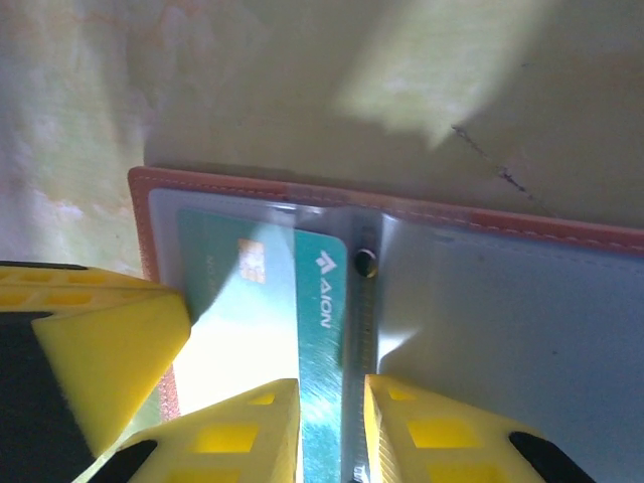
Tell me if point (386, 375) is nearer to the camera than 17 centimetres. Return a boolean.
True

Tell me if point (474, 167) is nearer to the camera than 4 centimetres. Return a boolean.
False

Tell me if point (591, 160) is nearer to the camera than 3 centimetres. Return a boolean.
False

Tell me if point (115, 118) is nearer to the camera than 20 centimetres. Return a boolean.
True

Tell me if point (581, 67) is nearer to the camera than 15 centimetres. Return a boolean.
True

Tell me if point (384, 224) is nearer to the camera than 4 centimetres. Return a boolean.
False

